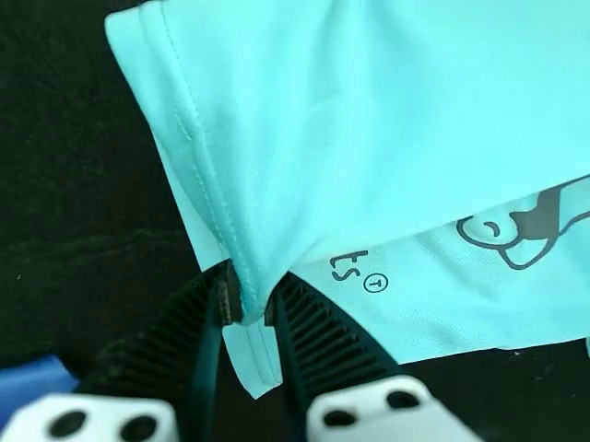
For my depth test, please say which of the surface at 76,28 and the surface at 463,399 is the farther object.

The surface at 463,399.

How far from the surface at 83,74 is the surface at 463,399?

23.7 centimeters.

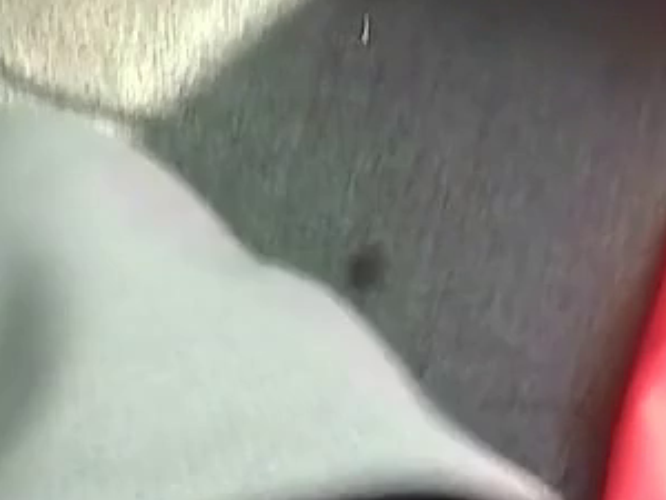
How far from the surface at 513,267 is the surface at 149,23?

9.7 centimeters.

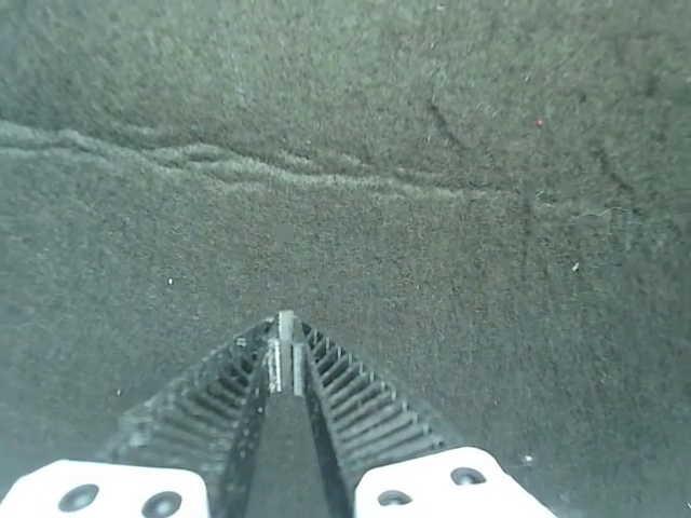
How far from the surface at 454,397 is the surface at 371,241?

7.2 centimeters.

